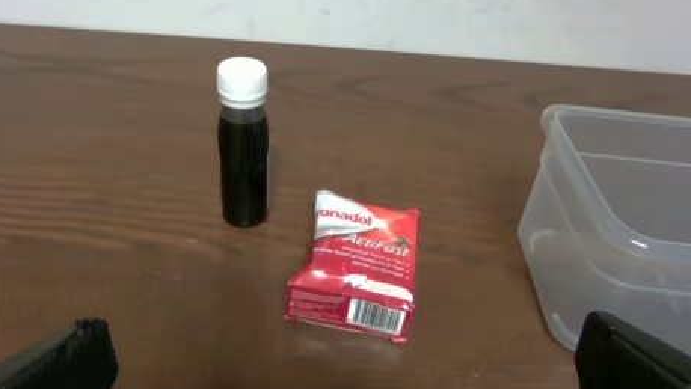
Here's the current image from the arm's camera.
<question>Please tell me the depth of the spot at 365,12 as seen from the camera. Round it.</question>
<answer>0.54 m</answer>
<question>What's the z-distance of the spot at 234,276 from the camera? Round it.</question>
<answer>0.31 m</answer>
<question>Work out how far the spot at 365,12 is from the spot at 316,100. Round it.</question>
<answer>0.14 m</answer>
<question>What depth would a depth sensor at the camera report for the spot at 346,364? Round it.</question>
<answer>0.27 m</answer>
